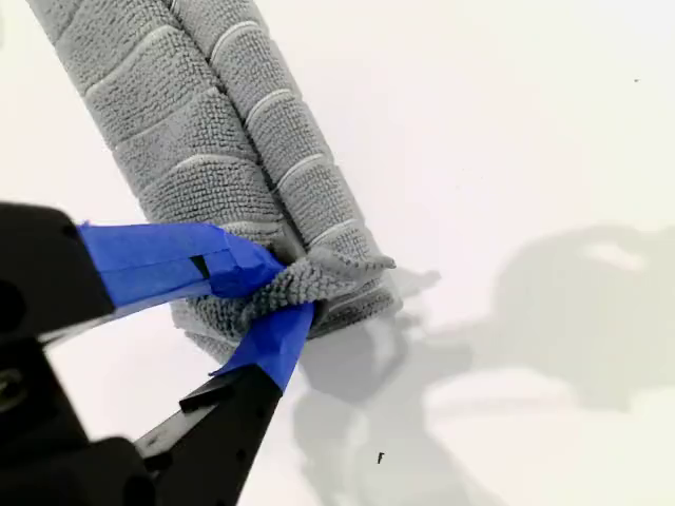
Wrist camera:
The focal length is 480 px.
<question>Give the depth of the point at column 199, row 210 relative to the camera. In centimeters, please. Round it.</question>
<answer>~15 cm.</answer>
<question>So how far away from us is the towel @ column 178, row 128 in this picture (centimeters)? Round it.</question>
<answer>~15 cm.</answer>
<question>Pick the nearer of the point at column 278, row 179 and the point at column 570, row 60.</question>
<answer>The point at column 570, row 60.</answer>
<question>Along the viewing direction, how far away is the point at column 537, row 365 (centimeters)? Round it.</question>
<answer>~15 cm.</answer>
